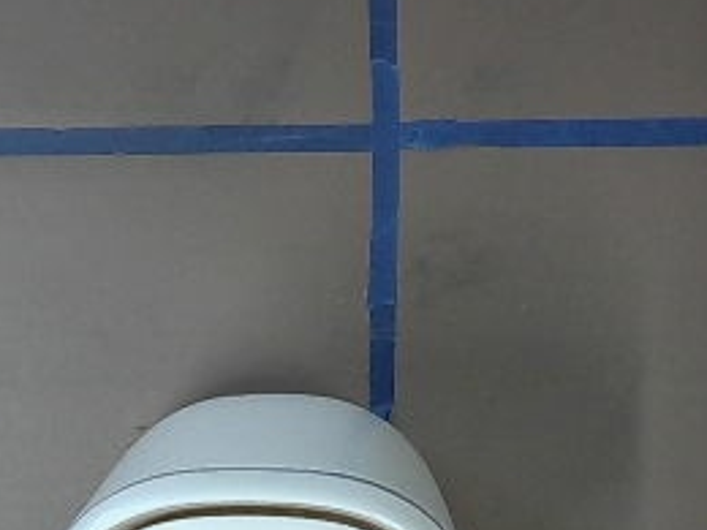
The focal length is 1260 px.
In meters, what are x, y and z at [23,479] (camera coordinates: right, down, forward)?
(-0.128, 0.083, 0.480)

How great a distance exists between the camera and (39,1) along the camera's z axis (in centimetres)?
45.3

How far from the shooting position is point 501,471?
0.48 m

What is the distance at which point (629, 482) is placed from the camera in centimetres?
48.3

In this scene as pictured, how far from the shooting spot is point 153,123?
0.46 metres

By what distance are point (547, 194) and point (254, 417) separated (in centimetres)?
13.7

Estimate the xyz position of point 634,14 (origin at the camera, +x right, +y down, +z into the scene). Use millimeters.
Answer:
(99, -88, 457)

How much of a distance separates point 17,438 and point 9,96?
0.424 ft

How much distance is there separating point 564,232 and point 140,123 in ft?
0.53

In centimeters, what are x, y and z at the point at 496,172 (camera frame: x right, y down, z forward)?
(5.2, -3.3, 46.5)

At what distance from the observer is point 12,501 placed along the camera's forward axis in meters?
0.48

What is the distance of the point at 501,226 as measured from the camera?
468 mm

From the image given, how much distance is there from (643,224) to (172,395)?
18.7 centimetres

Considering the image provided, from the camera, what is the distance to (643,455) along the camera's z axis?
481mm

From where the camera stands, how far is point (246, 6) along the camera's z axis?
0.46 metres

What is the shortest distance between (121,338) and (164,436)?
6.5cm

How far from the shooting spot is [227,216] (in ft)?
1.53

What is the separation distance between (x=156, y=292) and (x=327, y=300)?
6.4 cm
